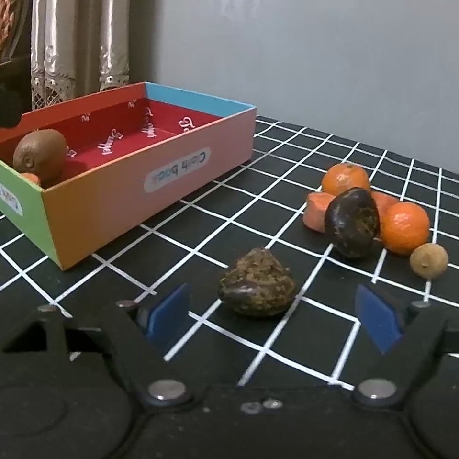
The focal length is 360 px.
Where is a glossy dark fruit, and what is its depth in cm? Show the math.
Location: (352, 221)
Edge pixels: (339, 195), (369, 255)
Size in the image = √((369 − 339)² + (255 − 195)²) = 67 px
Actual size ≈ 4.7 cm
Depth = focal length × actual size ÷ size in the image = 360 × 4.7 ÷ 67 = 25.3 cm
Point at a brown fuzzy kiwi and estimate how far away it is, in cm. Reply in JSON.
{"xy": [40, 158], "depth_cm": 24.6}
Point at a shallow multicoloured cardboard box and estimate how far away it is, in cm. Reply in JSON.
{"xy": [148, 184], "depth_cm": 23.9}
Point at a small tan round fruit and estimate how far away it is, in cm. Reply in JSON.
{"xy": [428, 260], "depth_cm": 22.4}
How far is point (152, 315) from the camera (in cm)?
8.9
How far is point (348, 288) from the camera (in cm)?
21.9
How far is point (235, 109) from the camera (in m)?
0.36
